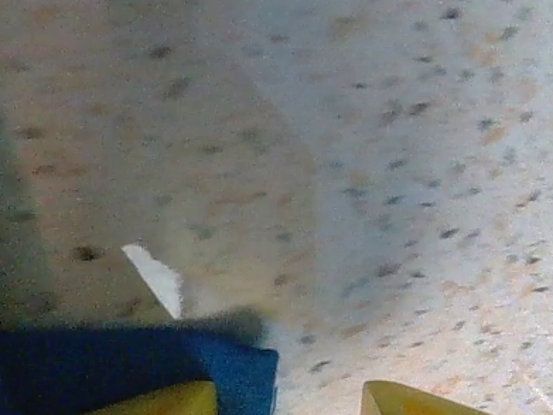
### Depth to the spot at pixel [212, 3], please. Give it in centimeters. Leave out the unit.
6.1

### What's the depth to the spot at pixel [516, 319], in centimeters? Leave out the unit.
11.7

### how far the spot at pixel [516, 319] from the spot at pixel [68, 152]
Give it in centimeters. Leave out the unit.
9.7

### Depth comparison between the spot at pixel [68, 152] and the spot at pixel [512, 104]: which is farther?
spot at pixel [512, 104]

### How far away from the viewer does the spot at pixel [290, 213] sit, in centimeters? Leave out the unit.
8.0

### Estimate the camera's range to the spot at pixel [311, 337]. Give it in centimeters. Leave out the unit.
9.6

